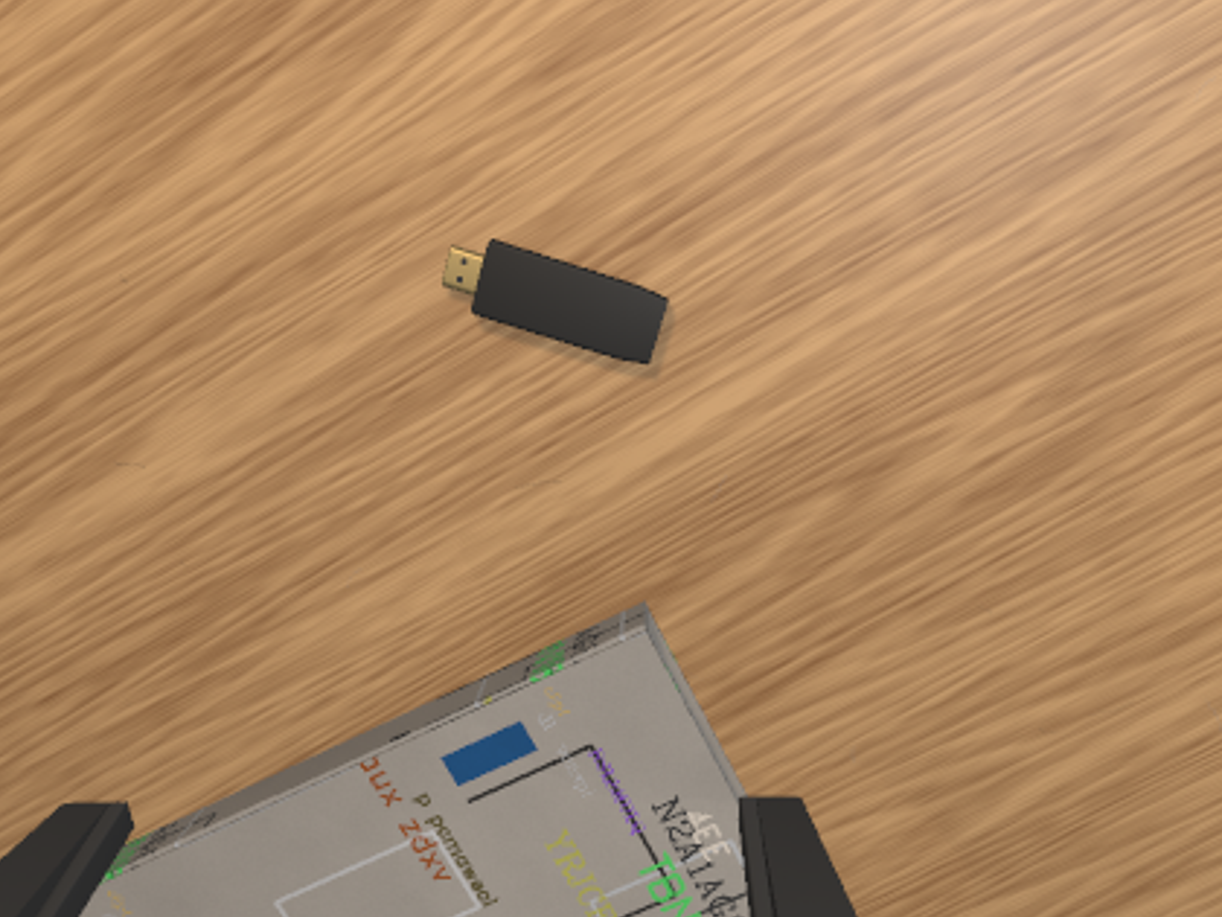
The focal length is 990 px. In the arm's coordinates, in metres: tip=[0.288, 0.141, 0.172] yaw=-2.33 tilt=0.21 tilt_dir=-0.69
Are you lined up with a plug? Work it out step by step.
Plug: at (560, 301)
Going straight down, the gripper lands at: (533, 562)
Offset right in the picture ≈ 0.007 m
Offset up in the picture ≈ 0.056 m
Picture right, in the arm's axes = (cos(yaw), sin(yaw)) = (cos(-2.33), sin(-2.33)) = (-0.688, -0.725)
Picture up, in the arm's axes = (-sin(yaw), cos(yaw)) = (0.725, -0.688)
Move = offset right × picture right + offset up × picture up = 0.007 × (-0.688, -0.725) + 0.056 × (0.725, -0.688) = (0.036, -0.044) m
Target = tip + move = (0.288, 0.141) + (0.036, -0.044) = (0.324, 0.097) m
Length of the move = √(0.036² + (-0.044)²) = 0.057 m
Lined up (within 0.02 m)? 0.057 ≥ 0.02, so no
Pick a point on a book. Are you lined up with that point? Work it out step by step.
Book: at (443, 889)
Going straight down, the gripper lands at: (533, 562)
Offset right in the picture ≈ -0.020 m
Offset up in the picture ≈ -0.070 m
Picture right, in the arm's axes = (cos(yaw), sin(yaw)) = (cos(-2.33), sin(-2.33)) = (-0.688, -0.725)
Picture up, in the arm's axes = (-sin(yaw), cos(yaw)) = (0.725, -0.688)
Move = offset right × picture right + offset up × picture up = -0.020 × (-0.688, -0.725) + (-0.070) × (0.725, -0.688) = (-0.037, 0.063) m
Target = tip + move = (0.288, 0.141) + (-0.037, 0.063) = (0.251, 0.204) m
Length of the move = √((-0.037)² + 0.063²) = 0.073 m
Lined up (within 0.02 m)? 0.073 ≥ 0.02, so no
